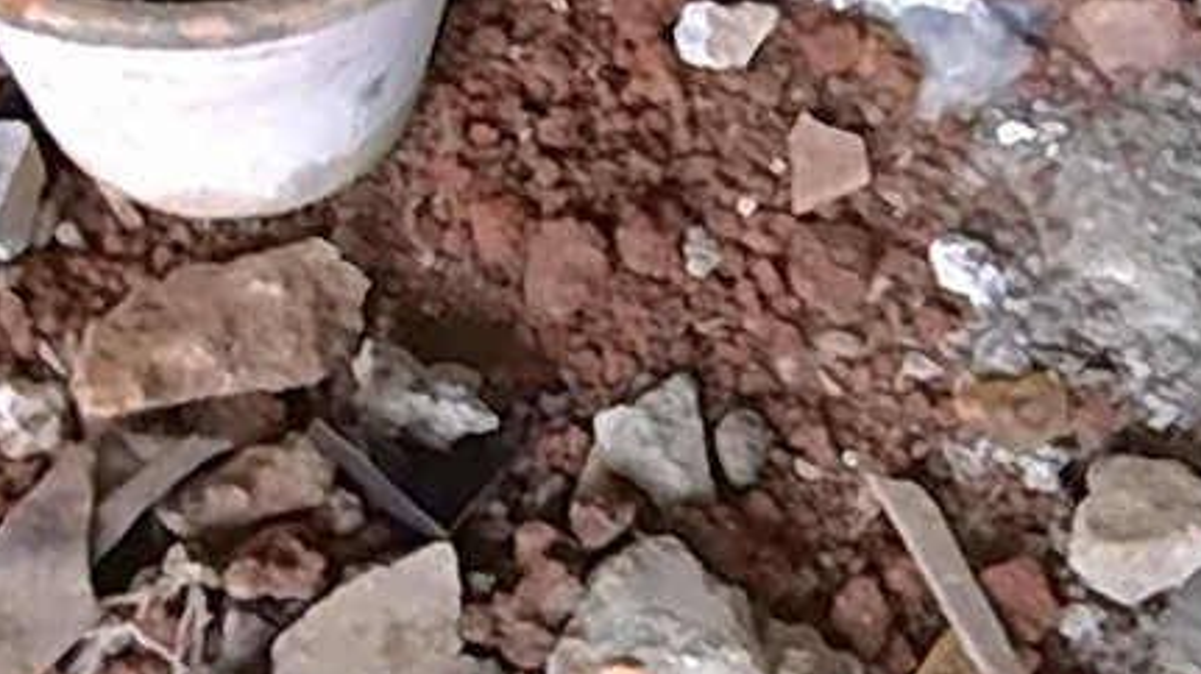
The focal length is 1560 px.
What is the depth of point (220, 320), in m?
0.664
